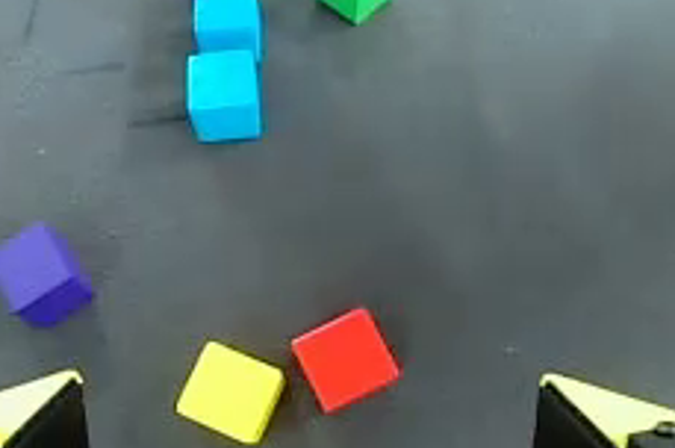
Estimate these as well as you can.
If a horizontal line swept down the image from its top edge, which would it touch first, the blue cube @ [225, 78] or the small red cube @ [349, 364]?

the blue cube

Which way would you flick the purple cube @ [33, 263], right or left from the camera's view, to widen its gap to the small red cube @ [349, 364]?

left

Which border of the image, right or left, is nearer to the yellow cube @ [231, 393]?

left

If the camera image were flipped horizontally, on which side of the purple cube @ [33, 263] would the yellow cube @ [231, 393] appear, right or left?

left

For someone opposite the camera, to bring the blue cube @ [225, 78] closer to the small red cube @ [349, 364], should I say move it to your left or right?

left

